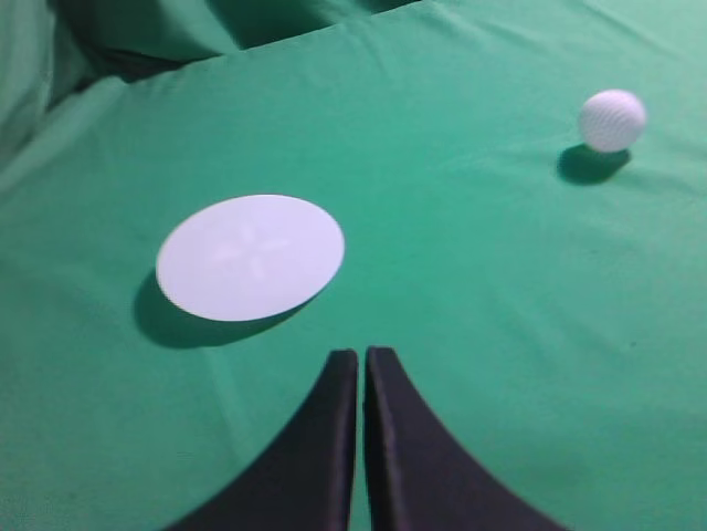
If you faced the camera, which of your ears, left or right, would be nearer to the dimpled white golf ball? Left.
Nudging the dimpled white golf ball sideways with fingers on its right side in the camera's view: away from the gripper or toward the gripper? Toward the gripper.
